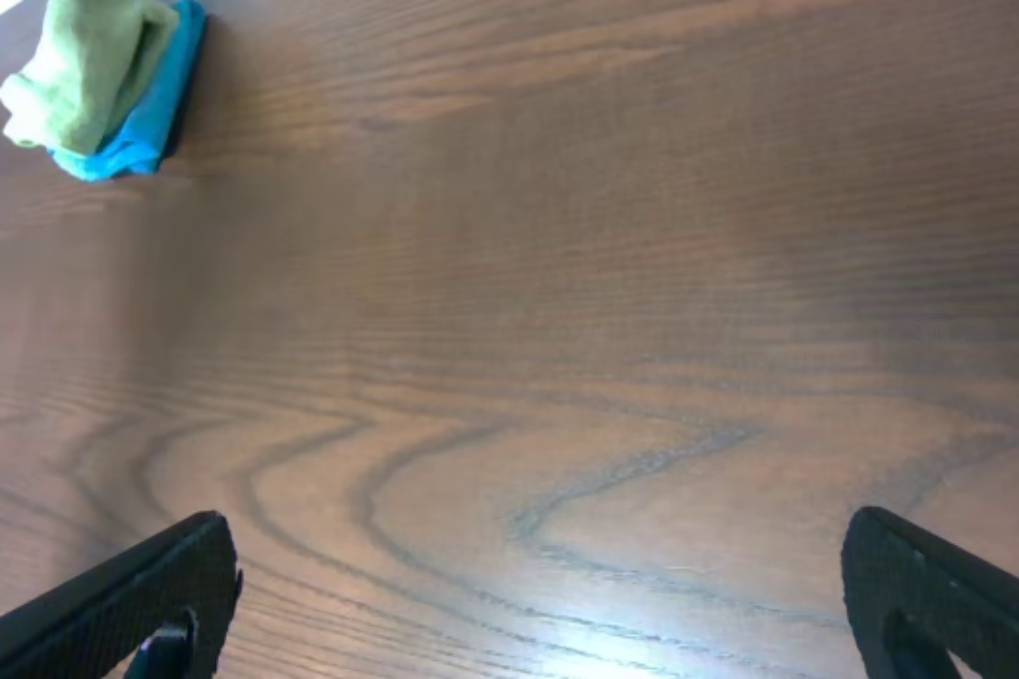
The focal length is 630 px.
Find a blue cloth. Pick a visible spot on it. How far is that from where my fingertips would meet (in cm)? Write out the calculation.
Where the fingertips would meet: at (528, 558), depth: about 9.5 cm
Blue cloth: at (130, 155), depth: about 50.2 cm
Forward = object depth - fingertip depth = 50.2 - 9.5 = 40.7 cm
Right of the fingertips: about -32.2 cm
Down from the fingertips: about -17.4 cm
Straight-line distance = sqrt(forward^2 + right^2 + down^2) = sqrt(40.7^2 + (-32.2)^2 + (-17.4)^2) = 54.7 cm
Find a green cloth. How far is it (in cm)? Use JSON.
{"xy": [68, 97], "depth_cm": 49.8}
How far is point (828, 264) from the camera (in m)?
0.240
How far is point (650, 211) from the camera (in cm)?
28.4
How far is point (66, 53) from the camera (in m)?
0.509
